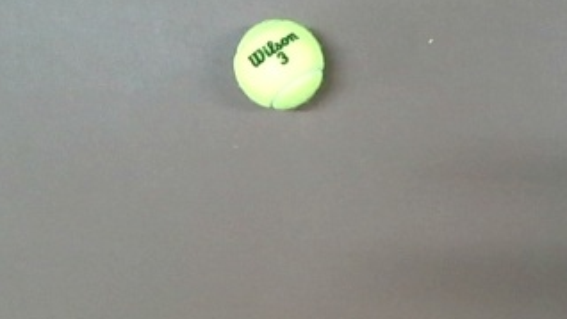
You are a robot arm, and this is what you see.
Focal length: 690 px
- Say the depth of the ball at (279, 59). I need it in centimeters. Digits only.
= 51.1
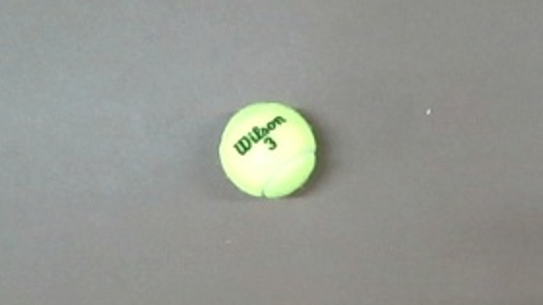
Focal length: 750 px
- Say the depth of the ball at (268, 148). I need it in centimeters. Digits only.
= 52.0
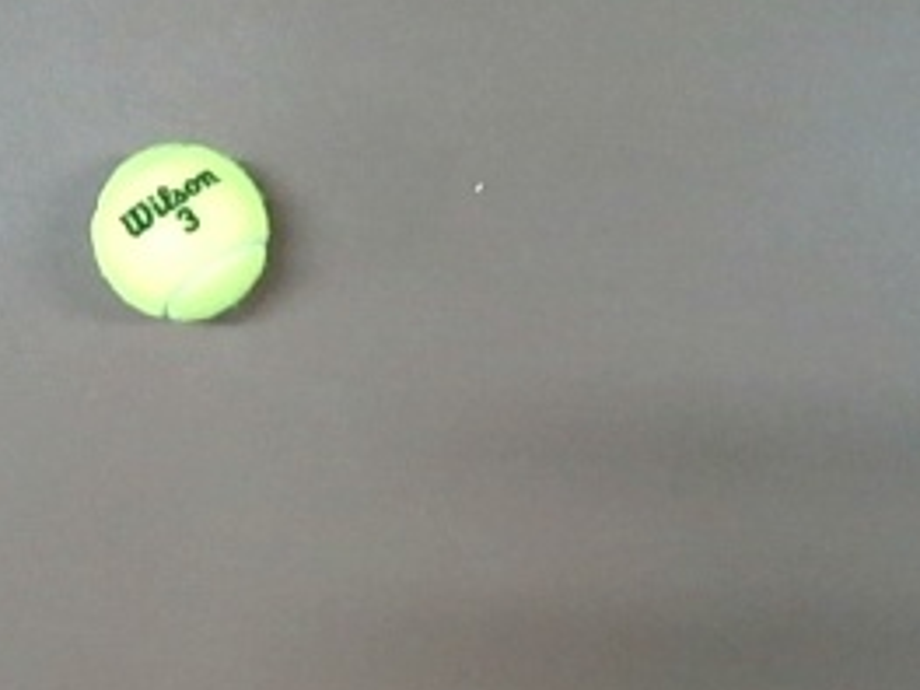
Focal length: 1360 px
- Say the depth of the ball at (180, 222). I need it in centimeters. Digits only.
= 50.9
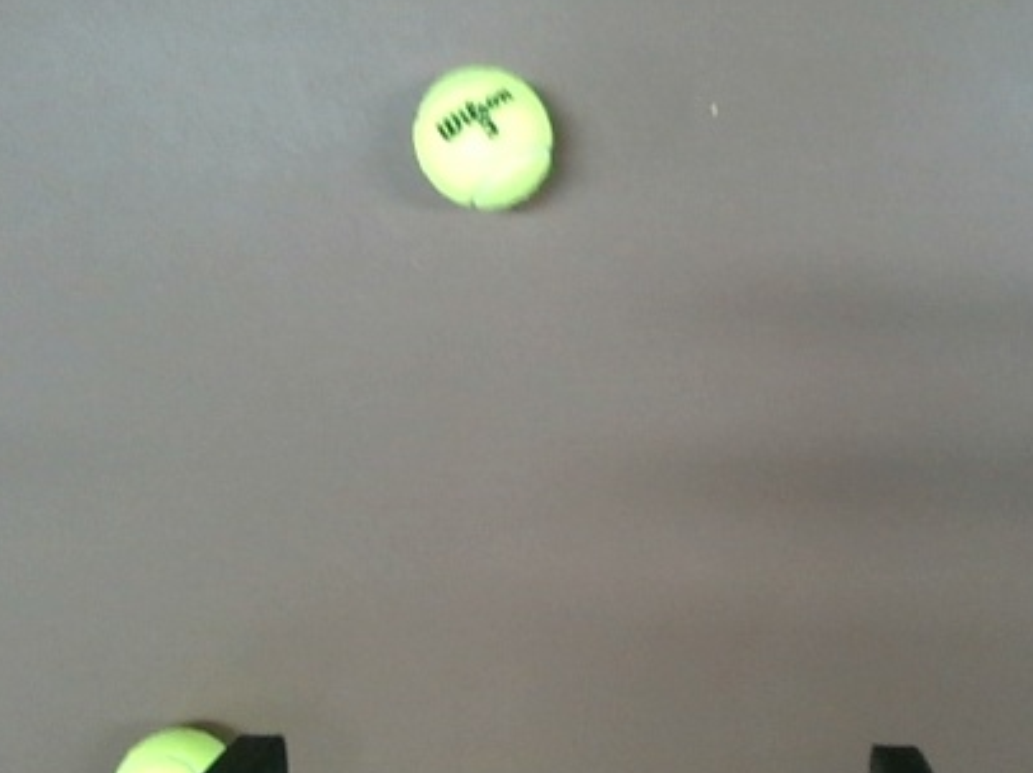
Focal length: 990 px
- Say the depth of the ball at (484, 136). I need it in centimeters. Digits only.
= 47.4
